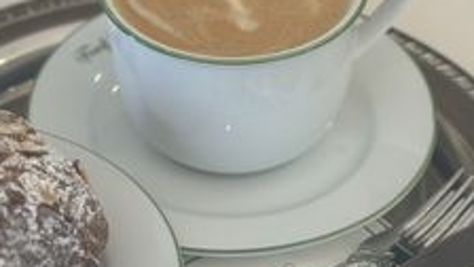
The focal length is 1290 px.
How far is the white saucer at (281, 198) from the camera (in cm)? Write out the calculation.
Edges: (29, 116), (435, 142)
True span ~ 19.1 cm
Apparent span = sqrt((435 - 29)**2 + (142 - 116)**2) = 407 px
Distance = focal length * true span / apparent span = 1290 * 19.1 / 407 = 60.5 cm
